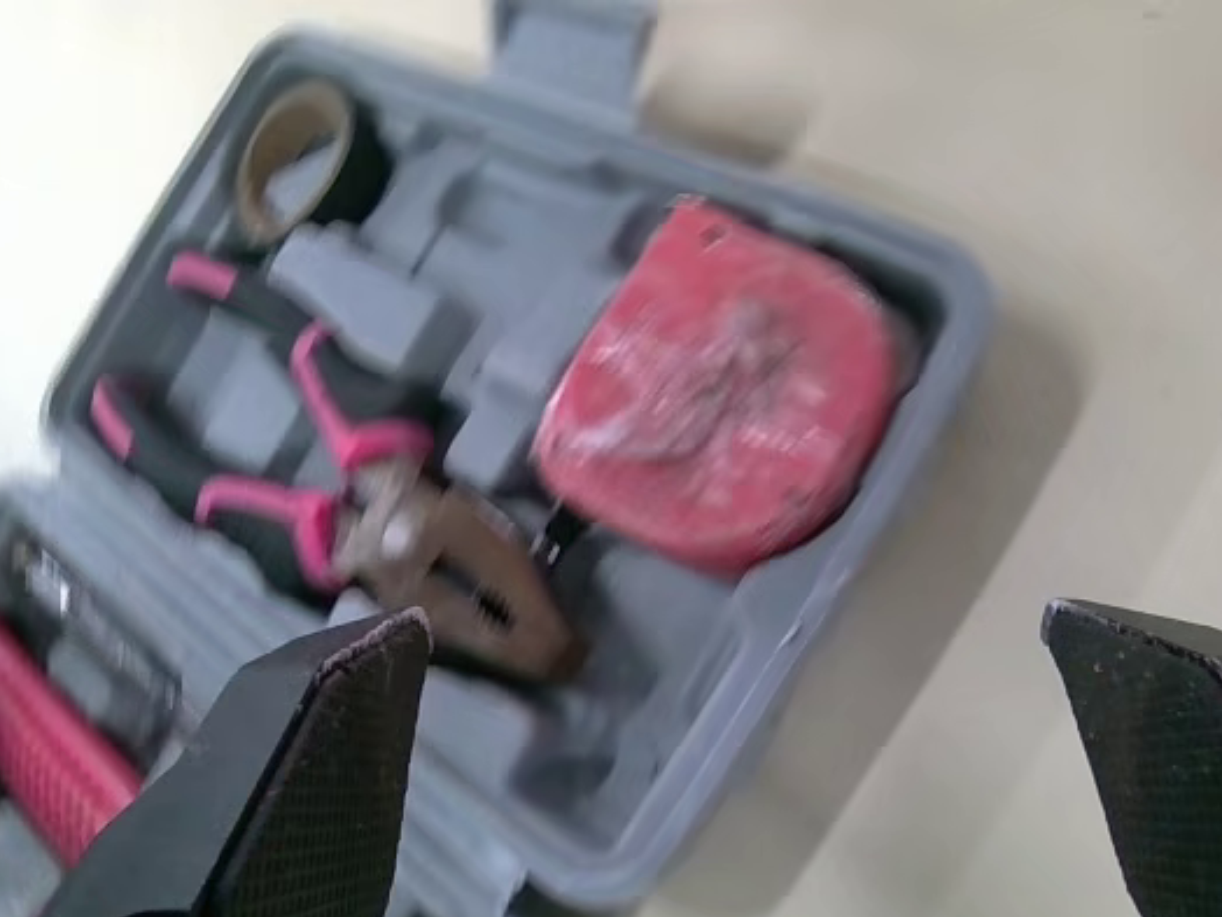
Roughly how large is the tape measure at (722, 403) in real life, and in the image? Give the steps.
Real span ~ 5.3 cm
Endpoints: (648, 547), (804, 248)
Span in the image = sqrt((804 - 648)**2 + (547 - 248)**2) = 337 px
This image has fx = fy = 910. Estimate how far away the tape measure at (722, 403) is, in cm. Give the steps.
Depth = focal length * real span / span in the image = 910 * 5.3 / 337 = 14.3 cm
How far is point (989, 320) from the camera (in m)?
0.132
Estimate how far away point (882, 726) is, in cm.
13.2
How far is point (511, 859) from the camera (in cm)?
14.5
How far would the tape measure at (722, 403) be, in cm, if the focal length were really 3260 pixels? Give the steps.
Depth = focal length * real span / span in the image = 3260 * 5.3 / 337 = 51.3 cm
